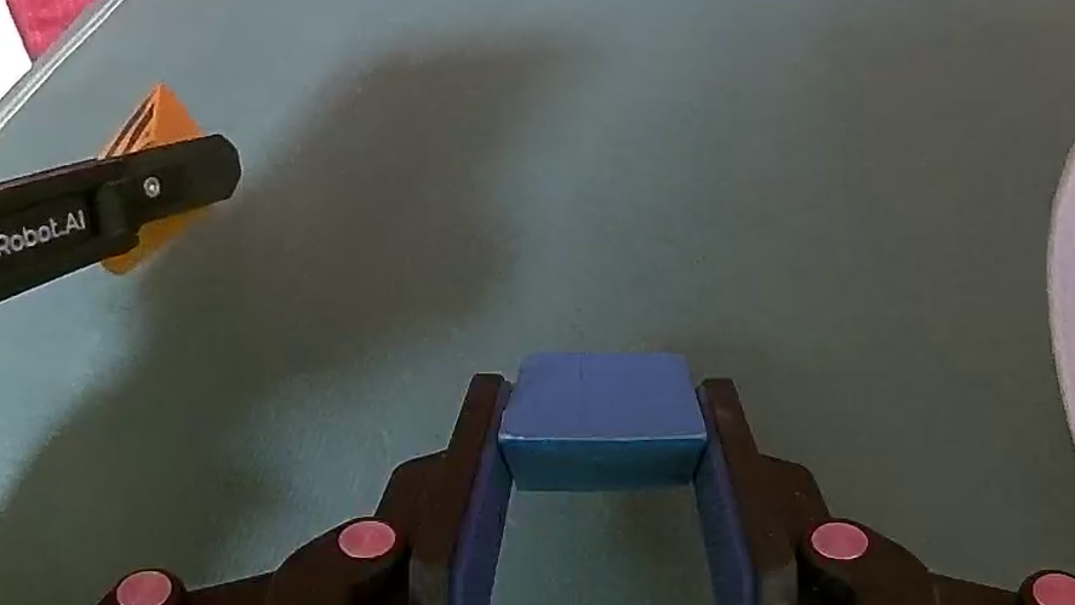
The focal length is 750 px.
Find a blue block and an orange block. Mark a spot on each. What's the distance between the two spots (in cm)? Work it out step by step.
Blue block: at (584, 423), depth ≈ 10.4 cm
Orange block: at (160, 123), depth ≈ 18.7 cm
Difference in the image plane ≈ 13.4 cm
Depth difference = 18.7 - 10.4 = 8.3 cm
Total distance = √(difference in the image plane² + depth difference²) = √(13.4² + 8.3²) = 15.8 cm
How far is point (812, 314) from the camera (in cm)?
17.7
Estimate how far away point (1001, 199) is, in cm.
19.0
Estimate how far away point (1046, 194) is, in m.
0.19
